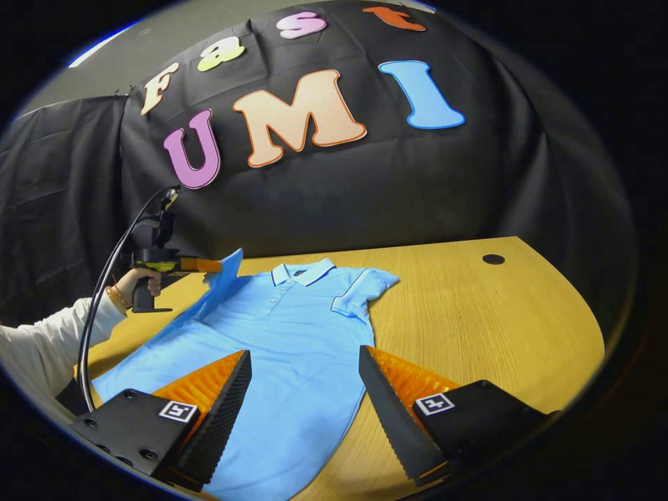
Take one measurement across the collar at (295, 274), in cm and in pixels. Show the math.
Actual span: about 14.7 cm
Edges: (272, 277), (328, 270)
Apparent span = sqrt((328 - 272)^2 + (277 - 270)^2) = 56 px
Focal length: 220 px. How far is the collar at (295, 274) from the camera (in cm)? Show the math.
Depth = focal length * actual span / apparent span = 220 * 14.7 / 56 = 57.8 cm
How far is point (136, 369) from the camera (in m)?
0.262
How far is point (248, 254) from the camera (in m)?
0.805
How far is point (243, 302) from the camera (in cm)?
47.5
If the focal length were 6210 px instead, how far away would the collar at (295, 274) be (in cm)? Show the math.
Depth = focal length * actual span / apparent span = 6210 * 14.7 / 56 = 1630.1 cm
